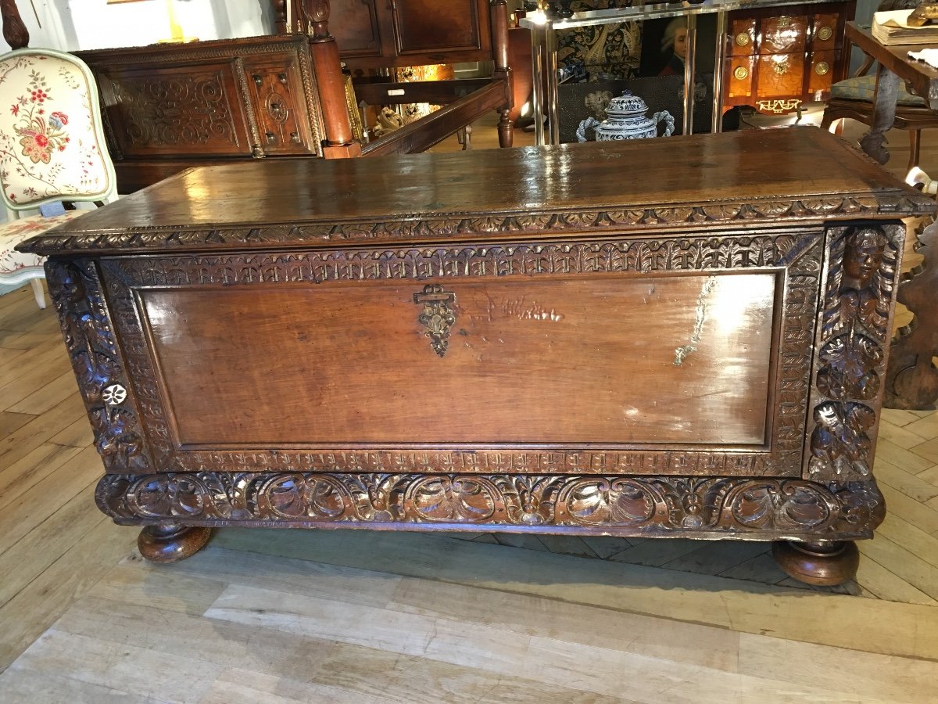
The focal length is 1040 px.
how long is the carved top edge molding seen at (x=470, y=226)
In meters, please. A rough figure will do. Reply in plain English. Measured along its longest side, the carved top edge molding seen at (x=470, y=226) is about 1.4 metres.
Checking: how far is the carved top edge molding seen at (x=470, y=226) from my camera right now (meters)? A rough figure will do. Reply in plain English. The distance from the camera to the carved top edge molding seen at (x=470, y=226) is 1.6 metres.
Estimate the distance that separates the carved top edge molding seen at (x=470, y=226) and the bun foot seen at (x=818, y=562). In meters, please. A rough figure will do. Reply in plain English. The Euclidean distance from the carved top edge molding seen at (x=470, y=226) to the bun foot seen at (x=818, y=562) measures 0.8 metres.
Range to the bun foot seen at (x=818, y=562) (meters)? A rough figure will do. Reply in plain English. The range from the camera to the bun foot seen at (x=818, y=562) is 1.8 metres.
